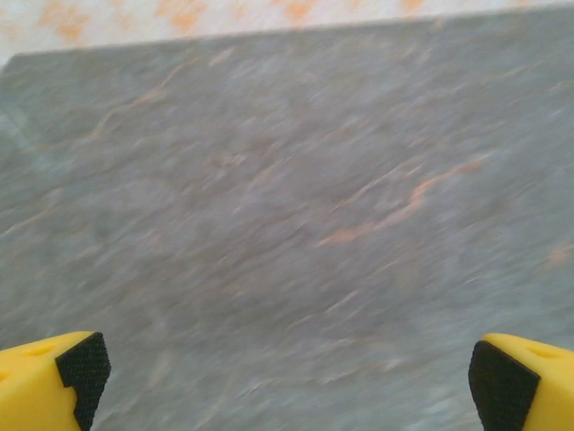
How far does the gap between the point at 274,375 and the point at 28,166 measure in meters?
0.314

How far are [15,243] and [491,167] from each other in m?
0.422

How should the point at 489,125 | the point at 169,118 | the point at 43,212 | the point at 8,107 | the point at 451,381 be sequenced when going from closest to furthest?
the point at 451,381
the point at 43,212
the point at 489,125
the point at 169,118
the point at 8,107

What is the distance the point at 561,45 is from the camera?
426 mm

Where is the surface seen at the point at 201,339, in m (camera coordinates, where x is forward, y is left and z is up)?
(0.261, 0.060, -0.087)

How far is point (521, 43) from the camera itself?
0.432 meters

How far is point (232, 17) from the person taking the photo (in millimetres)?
458

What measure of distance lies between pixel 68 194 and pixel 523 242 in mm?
394

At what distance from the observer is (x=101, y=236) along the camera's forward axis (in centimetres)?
31.3

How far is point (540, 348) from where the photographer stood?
0.265 ft

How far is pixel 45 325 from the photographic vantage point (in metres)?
0.272

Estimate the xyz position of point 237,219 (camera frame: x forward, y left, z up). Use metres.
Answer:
(0.316, 0.042, -0.004)

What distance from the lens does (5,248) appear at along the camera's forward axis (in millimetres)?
311

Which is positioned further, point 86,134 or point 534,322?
point 86,134

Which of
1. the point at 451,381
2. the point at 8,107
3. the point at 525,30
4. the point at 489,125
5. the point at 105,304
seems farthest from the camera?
the point at 525,30

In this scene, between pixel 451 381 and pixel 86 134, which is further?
pixel 86 134

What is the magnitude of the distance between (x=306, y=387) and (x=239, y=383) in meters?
0.044

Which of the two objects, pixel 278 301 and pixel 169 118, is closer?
pixel 278 301

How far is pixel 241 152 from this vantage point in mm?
359

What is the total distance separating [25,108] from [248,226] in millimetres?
312

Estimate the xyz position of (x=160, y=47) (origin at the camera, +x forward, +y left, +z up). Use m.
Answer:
(0.465, 0.161, 0.212)

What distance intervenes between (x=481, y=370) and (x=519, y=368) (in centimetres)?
1.5

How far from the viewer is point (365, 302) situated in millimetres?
270
